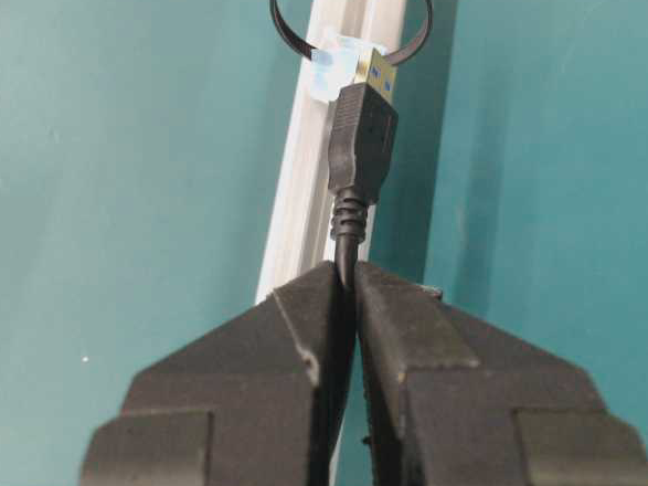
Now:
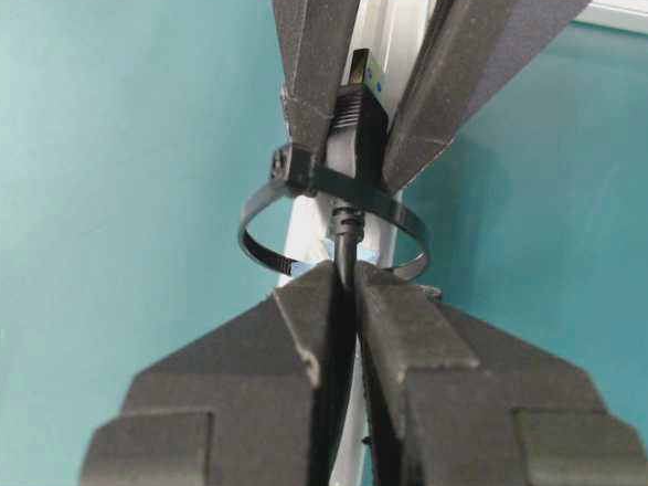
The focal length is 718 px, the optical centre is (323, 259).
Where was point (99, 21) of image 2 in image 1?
out of view
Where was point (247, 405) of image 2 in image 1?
on the gripper
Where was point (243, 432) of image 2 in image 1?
on the gripper
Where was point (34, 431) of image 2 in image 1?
[87, 213]
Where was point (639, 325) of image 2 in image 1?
[613, 135]
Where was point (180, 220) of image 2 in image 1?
[210, 45]
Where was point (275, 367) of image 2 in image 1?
on the gripper
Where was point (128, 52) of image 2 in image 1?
out of view
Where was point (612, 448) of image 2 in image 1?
on the gripper
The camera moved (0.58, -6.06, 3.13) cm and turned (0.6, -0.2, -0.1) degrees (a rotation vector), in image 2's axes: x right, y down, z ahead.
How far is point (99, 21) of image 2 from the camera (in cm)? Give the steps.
Match in image 1: out of view, so can't triangulate
Estimated depth ~ 24.3 cm
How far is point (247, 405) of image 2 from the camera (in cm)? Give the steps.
Match in image 1: it moves with the camera, so can't triangulate
Estimated depth ~ 7.3 cm
